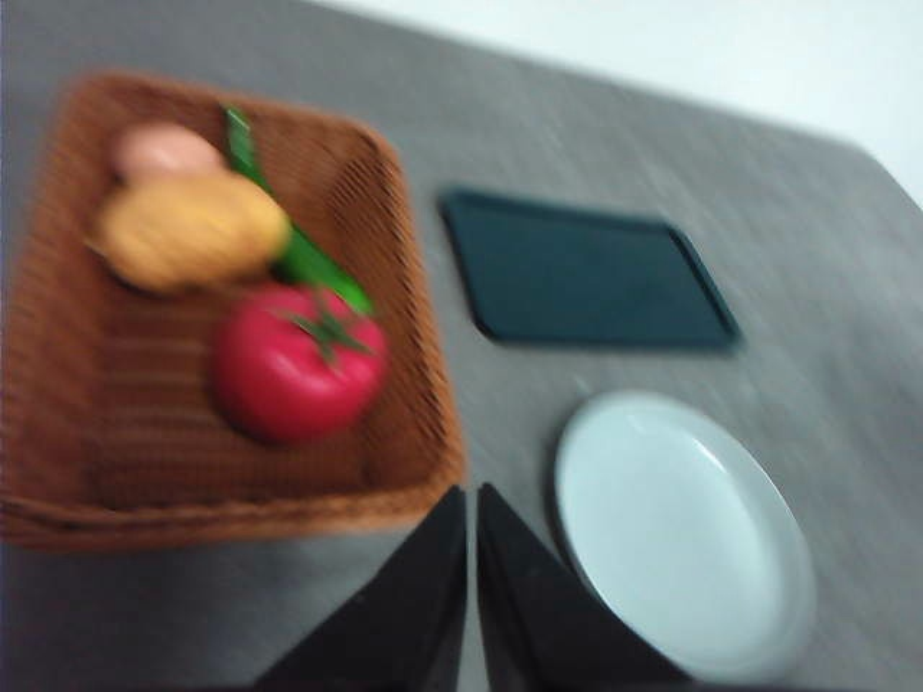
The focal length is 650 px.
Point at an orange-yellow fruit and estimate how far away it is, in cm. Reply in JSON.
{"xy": [195, 231], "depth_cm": 33.8}
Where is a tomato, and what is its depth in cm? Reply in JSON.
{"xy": [296, 364], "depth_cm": 29.7}
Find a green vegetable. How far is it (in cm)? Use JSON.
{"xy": [296, 251], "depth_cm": 39.3}
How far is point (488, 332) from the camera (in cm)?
46.5
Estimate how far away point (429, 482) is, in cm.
30.9
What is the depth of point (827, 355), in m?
0.64
